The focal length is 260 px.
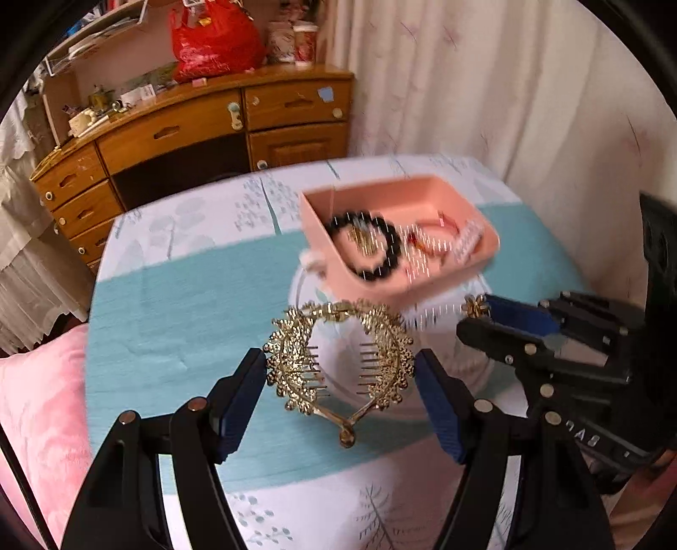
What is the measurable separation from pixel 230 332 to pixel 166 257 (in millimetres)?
129

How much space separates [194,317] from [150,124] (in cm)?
71.8

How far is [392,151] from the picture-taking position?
2.134 ft

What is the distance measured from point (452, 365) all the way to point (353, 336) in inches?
3.52

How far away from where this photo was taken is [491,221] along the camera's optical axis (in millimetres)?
316

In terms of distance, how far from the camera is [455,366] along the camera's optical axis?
0.198 m

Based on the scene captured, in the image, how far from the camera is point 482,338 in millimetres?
128

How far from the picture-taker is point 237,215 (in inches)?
11.19

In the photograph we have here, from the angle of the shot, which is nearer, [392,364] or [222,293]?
[392,364]

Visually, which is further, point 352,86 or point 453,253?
point 352,86

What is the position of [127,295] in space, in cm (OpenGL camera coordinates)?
(-22.4, -1.0, -21.2)

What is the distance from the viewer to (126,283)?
220 mm

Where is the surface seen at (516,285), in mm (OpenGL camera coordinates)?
(211, 1, -253)

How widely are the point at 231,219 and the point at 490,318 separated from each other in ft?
0.910

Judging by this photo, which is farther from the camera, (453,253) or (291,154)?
(291,154)

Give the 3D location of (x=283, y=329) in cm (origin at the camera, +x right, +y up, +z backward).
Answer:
(-2.6, -2.1, -12.3)

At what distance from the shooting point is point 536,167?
333 millimetres

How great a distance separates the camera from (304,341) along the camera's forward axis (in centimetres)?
12.3

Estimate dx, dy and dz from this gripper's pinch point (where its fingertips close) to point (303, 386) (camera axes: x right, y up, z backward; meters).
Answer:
(-0.015, -0.011, 0.017)

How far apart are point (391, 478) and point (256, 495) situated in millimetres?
97

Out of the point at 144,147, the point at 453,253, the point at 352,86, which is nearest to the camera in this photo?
the point at 453,253

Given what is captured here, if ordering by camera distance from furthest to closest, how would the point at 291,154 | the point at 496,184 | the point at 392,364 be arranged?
the point at 291,154 → the point at 496,184 → the point at 392,364

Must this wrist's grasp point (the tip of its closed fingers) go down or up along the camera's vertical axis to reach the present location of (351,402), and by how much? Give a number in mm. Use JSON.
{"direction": "down", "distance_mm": 51}

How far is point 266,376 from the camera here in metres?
0.111

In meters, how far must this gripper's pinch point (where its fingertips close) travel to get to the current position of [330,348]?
0.074

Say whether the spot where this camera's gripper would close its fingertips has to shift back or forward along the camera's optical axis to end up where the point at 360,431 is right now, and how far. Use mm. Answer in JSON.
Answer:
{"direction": "forward", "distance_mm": 36}

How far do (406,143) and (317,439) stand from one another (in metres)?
0.629
